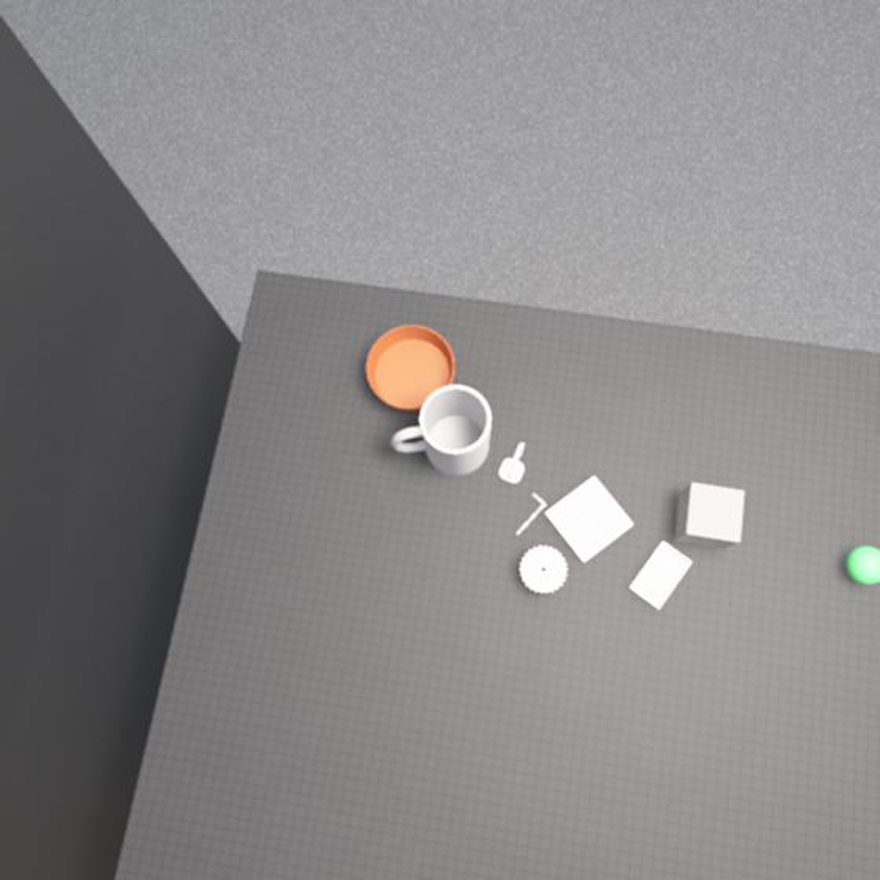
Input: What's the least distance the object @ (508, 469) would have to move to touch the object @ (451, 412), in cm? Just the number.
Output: 2.2
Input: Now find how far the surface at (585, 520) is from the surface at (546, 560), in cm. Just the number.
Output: 6.9
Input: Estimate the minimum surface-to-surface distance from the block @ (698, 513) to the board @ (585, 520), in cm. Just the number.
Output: 4.9
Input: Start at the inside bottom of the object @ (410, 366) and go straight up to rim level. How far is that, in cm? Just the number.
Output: 2.7
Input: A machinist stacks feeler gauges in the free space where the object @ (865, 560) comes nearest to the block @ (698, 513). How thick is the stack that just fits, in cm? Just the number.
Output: 12.6
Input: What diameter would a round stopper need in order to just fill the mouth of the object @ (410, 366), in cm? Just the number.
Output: 9.9
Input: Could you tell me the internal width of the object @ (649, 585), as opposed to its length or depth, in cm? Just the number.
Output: 3.4
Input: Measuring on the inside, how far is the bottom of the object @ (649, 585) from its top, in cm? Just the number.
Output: 0.8
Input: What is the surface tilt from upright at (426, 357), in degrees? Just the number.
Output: 90
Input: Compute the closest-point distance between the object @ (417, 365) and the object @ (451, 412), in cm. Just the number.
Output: 1.3
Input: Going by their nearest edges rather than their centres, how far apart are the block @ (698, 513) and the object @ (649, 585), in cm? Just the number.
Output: 1.1
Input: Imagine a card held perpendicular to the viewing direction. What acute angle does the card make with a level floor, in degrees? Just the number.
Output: 15
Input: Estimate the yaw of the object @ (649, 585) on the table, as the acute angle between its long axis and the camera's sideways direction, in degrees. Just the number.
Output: 52
